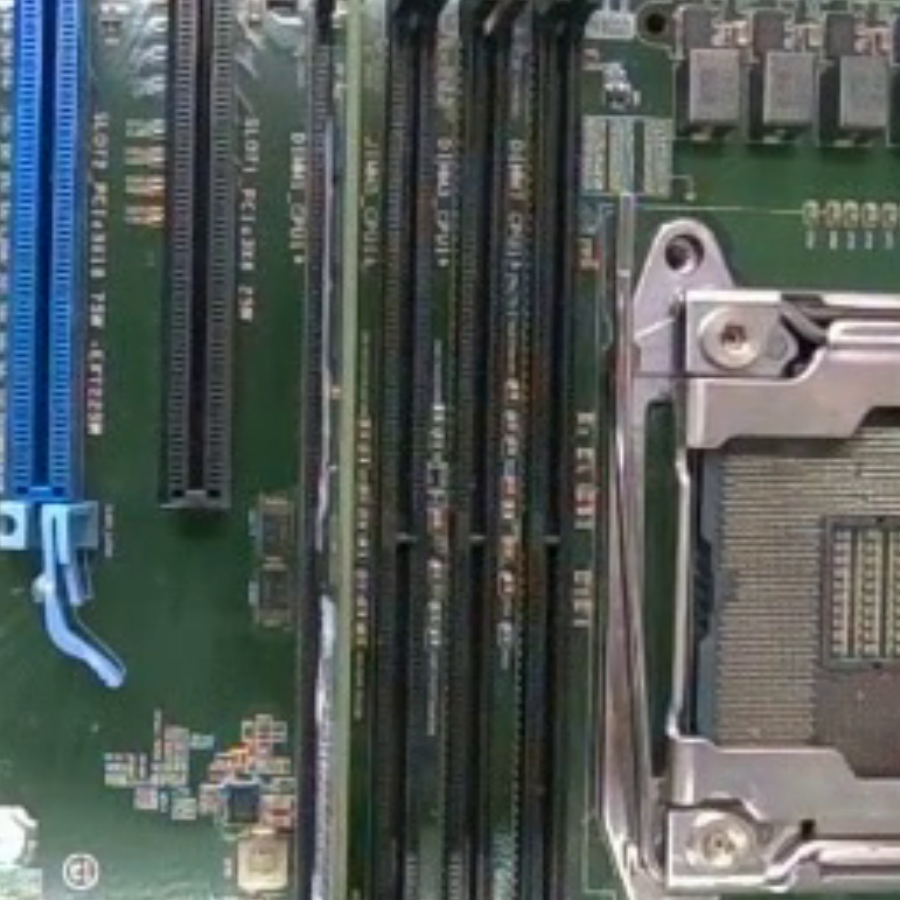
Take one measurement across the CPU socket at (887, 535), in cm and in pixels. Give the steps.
Real size ≈ 8.3 cm
Endpoints: (887, 295), (887, 891)
Apparent size = 891 - 295 = 596 px
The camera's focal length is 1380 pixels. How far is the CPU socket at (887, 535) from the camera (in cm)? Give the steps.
Distance = focal length × real size / apparent size = 1380 × 8.3 / 596 = 19.2 cm
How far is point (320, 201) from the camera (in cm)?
19.0
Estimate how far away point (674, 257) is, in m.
0.193
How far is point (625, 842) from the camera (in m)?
0.193
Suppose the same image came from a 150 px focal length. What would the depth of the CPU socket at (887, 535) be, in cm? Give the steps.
Distance = focal length × real size / apparent size = 150 × 8.3 / 596 = 2.1 cm
